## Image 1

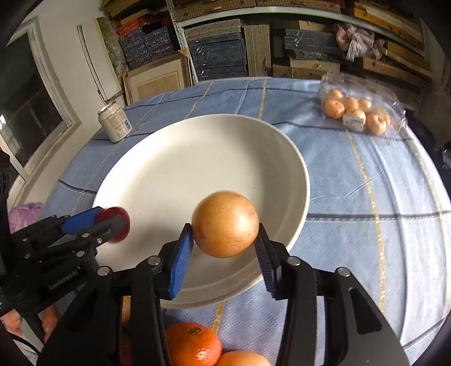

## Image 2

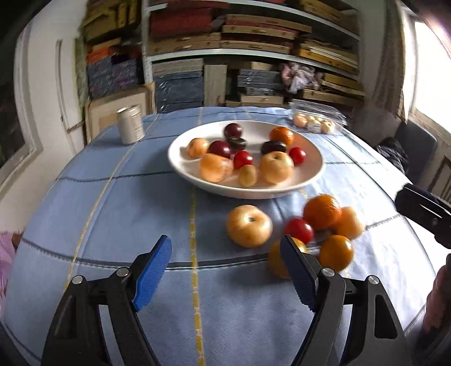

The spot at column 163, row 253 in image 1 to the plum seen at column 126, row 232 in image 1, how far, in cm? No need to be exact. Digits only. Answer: 11
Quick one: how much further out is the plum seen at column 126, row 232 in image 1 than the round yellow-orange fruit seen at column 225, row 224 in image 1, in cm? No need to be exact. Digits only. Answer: 6
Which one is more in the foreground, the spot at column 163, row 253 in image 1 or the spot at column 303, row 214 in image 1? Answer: spot at column 163, row 253 in image 1
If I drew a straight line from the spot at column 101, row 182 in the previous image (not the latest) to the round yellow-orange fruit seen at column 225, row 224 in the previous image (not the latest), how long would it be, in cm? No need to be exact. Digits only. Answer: 29
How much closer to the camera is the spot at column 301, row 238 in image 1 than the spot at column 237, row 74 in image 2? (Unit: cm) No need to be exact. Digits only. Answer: 101
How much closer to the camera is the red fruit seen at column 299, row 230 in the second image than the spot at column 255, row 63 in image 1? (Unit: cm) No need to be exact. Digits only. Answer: 81
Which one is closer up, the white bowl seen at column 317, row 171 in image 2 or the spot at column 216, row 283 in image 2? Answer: spot at column 216, row 283 in image 2
